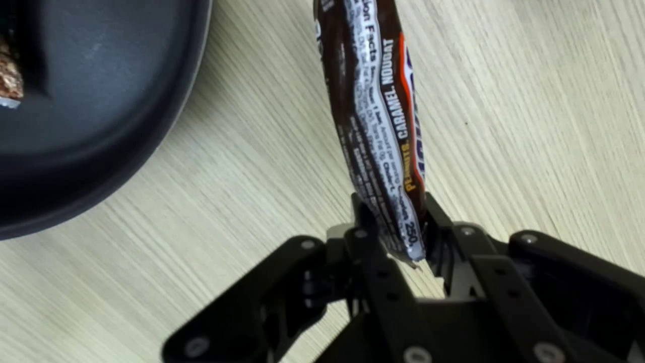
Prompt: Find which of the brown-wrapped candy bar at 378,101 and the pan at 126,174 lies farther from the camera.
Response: the pan

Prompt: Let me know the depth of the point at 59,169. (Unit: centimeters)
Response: 21.5 cm

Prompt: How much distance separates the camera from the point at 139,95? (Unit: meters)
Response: 0.211 m

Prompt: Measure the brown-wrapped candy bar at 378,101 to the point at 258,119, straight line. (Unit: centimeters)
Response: 11.3 cm

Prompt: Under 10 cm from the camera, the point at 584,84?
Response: no

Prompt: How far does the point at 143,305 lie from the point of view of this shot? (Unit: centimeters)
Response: 27.5 cm

